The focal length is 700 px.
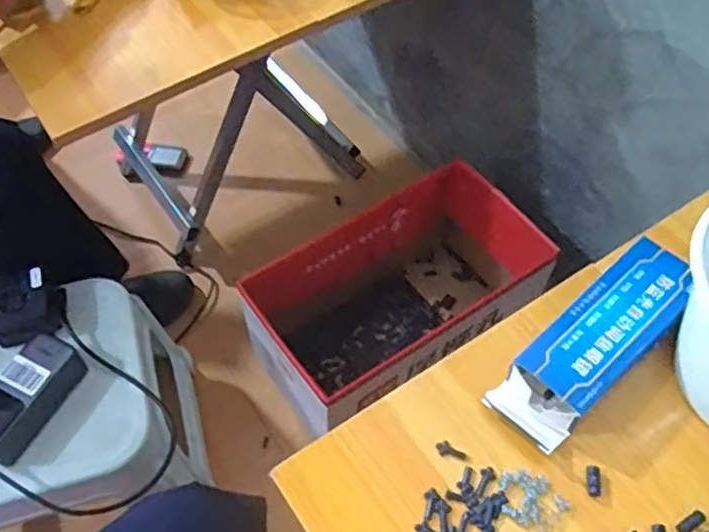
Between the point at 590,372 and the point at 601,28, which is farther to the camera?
the point at 601,28

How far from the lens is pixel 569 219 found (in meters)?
1.023

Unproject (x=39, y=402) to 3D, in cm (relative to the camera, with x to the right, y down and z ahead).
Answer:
(-34.1, 14.8, 74.5)

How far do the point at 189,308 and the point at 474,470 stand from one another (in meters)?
0.775

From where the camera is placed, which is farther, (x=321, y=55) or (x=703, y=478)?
(x=321, y=55)

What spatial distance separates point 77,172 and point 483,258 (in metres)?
0.849

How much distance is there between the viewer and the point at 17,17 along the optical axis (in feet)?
2.512

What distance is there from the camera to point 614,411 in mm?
490

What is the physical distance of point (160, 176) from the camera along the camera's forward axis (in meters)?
1.278

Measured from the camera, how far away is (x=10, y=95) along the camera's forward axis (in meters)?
1.459

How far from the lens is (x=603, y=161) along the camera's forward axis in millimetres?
923

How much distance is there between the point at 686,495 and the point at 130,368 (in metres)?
0.576

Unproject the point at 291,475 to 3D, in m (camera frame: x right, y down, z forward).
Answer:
(-0.042, 0.139, 0.462)

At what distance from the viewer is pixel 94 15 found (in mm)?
781

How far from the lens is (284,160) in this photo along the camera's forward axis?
4.380 feet

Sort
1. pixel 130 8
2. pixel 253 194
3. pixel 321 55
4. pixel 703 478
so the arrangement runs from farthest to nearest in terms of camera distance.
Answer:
1. pixel 321 55
2. pixel 253 194
3. pixel 130 8
4. pixel 703 478

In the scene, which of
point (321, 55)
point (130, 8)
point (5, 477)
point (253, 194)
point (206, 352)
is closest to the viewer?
point (5, 477)

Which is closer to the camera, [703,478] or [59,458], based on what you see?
[703,478]

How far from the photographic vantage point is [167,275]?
3.842ft

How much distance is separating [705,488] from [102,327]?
64.1 centimetres

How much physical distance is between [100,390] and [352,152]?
0.695 m

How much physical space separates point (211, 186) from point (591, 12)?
1.995 ft

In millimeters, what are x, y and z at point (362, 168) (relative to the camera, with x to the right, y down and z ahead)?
(15, -183, 1317)
